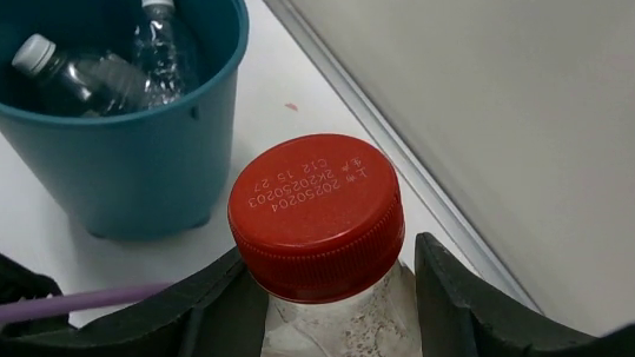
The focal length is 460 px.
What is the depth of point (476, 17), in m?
0.540
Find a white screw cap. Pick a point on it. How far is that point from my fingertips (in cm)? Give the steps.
Where the fingertips would meet: pixel (343, 242), depth ≈ 14.9 cm
White screw cap: pixel (30, 59), depth ≈ 44.2 cm
Forward = object depth - fingertip depth = 44.2 - 14.9 = 29.3 cm
Right of the fingertips ≈ -31.5 cm
Down from the fingertips ≈ -13.8 cm
Distance = sqrt(forward^2 + right^2 + down^2) = sqrt(29.3^2 + (-31.5)^2 + (-13.8)^2) = 45.2 cm
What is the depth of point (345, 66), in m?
0.826
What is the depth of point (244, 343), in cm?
11.1
